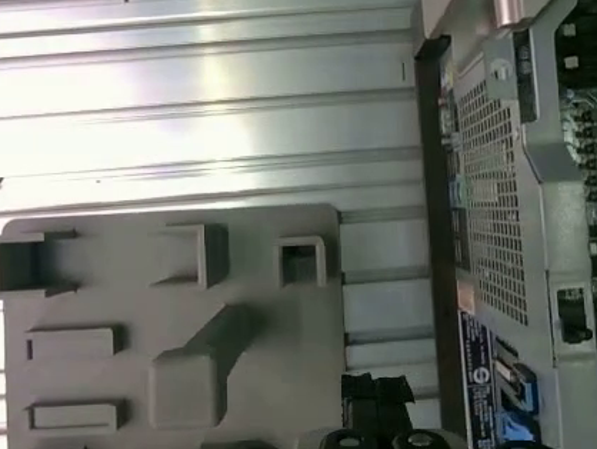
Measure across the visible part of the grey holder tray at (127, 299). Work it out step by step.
Real size ~ 21.6 cm
Edge pixels: (6, 372), (344, 348)
Size in pixels = sqrt((344 - 6)**2 + (372 - 348)**2) = 339 px
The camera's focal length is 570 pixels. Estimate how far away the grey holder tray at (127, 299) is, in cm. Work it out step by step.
Distance from the camera = focal length * real size / size in pixels = 570 * 21.6 / 339 = 36.3 cm
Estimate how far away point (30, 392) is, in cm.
35.7
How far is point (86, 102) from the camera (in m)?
0.37
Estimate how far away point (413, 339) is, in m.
0.37
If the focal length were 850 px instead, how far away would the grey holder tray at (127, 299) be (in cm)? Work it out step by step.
Distance from the camera = focal length * real size / size in pixels = 850 * 21.6 / 339 = 54.2 cm
